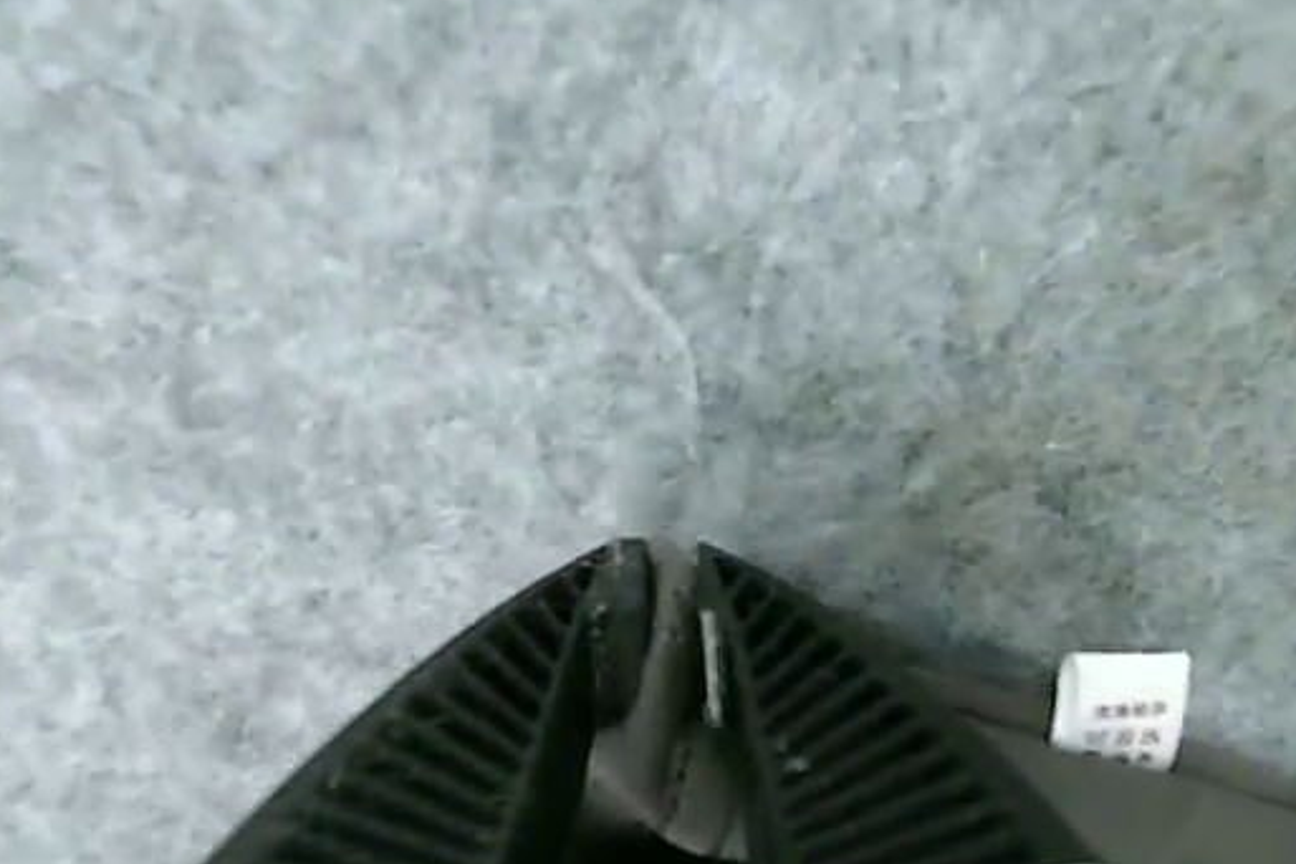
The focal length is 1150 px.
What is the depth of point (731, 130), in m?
0.112
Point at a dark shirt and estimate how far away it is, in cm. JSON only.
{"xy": [1294, 862], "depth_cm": 14.3}
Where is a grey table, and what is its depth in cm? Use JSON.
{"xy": [690, 102], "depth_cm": 11.1}
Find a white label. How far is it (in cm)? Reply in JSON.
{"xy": [1117, 711], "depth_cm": 13.9}
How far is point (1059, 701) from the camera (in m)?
0.138
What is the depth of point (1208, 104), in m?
0.113
